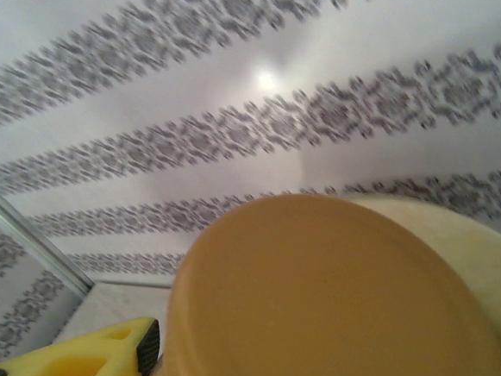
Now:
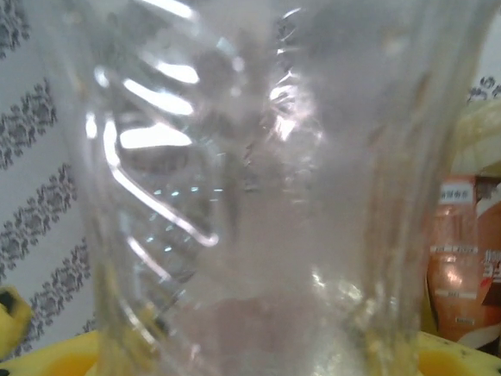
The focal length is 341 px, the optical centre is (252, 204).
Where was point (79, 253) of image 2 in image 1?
out of view
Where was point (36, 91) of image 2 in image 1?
out of view
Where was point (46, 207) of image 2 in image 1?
out of view
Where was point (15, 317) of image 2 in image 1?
out of view
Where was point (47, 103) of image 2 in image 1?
out of view
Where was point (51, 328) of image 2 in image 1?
out of view
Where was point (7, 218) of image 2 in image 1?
out of view
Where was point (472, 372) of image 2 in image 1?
on the gripper
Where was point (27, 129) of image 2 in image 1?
out of view
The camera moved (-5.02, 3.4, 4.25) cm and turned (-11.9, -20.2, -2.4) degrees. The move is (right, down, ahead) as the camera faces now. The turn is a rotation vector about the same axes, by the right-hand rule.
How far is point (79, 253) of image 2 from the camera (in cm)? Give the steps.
In image 1: out of view, so can't triangulate
Depth ≈ 74.3 cm
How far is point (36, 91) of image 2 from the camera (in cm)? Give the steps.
In image 1: out of view, so can't triangulate
Depth ≈ 66.1 cm
